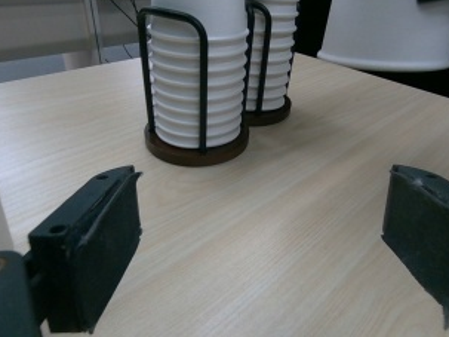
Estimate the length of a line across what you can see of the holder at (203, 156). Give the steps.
True size ~ 12.4 cm
Opposite edges: (189, 15), (198, 165)
Apparent size = sqrt((198 - 189)**2 + (165 - 15)**2) = 150 px
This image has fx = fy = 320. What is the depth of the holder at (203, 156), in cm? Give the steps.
Distance = focal length * true size / apparent size = 320 * 12.4 / 150 = 26.5 cm
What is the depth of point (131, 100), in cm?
40.6
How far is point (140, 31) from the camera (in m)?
0.264
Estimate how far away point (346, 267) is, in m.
0.211
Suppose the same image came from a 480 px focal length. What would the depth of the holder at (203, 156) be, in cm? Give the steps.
Distance = focal length * true size / apparent size = 480 * 12.4 / 150 = 39.7 cm
